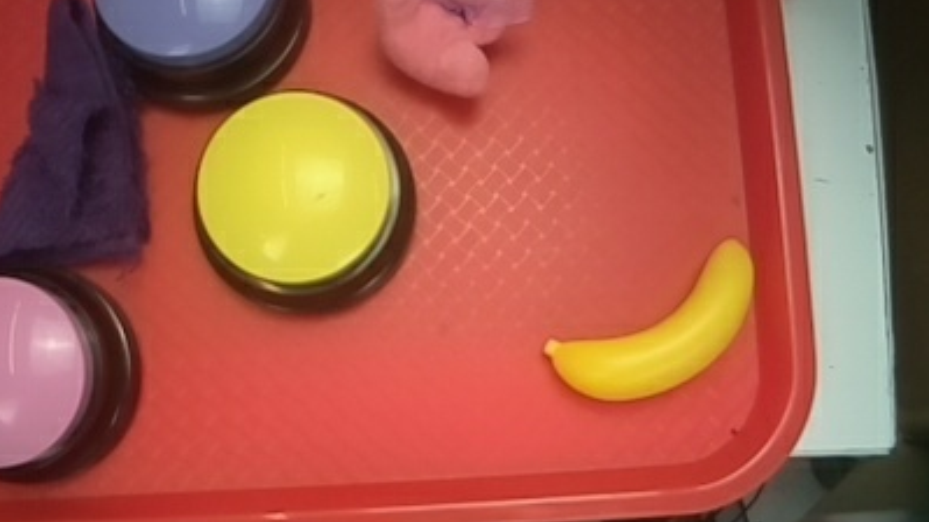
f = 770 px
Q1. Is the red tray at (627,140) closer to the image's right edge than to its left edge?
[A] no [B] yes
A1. B

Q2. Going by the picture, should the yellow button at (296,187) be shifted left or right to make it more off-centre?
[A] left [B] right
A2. A

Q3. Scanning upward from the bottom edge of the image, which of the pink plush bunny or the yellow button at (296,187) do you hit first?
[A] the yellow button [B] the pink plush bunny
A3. A

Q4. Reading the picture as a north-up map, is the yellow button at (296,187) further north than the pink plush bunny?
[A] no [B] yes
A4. A

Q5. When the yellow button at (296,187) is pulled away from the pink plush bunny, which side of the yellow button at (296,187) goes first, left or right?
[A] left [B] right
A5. A

